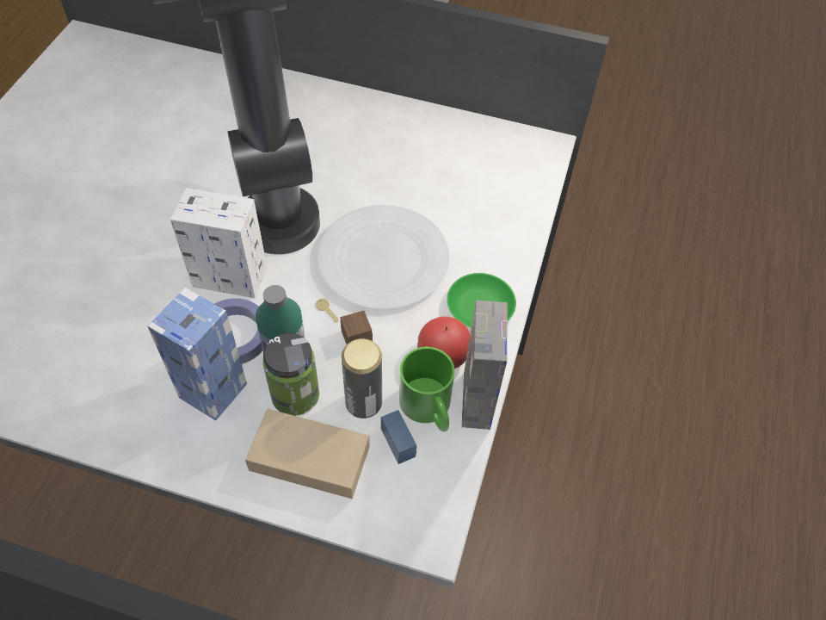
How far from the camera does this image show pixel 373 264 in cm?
128.4

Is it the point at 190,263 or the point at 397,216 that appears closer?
the point at 190,263

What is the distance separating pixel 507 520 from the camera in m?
1.848

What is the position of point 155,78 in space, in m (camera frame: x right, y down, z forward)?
(-0.492, -0.441, 1.527)

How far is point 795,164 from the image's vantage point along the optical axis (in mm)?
2536

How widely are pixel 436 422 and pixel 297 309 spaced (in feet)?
0.809

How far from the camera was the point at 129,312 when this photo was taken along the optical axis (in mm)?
1223

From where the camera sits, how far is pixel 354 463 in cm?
105.5

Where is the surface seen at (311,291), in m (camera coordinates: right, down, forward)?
(-0.160, -0.029, 1.255)

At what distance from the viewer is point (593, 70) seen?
1350 mm

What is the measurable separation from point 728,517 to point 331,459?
1.205 meters

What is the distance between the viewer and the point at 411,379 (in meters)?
1.160

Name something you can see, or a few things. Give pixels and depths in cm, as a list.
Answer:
- plate (383, 257): 129.4 cm
- box (199, 352): 99.2 cm

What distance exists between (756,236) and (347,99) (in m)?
1.434

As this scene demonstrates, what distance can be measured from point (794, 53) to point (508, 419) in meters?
1.848

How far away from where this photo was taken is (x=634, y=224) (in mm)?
2374

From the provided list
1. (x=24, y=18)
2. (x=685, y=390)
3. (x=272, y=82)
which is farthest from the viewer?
(x=24, y=18)

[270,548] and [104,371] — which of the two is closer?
[104,371]
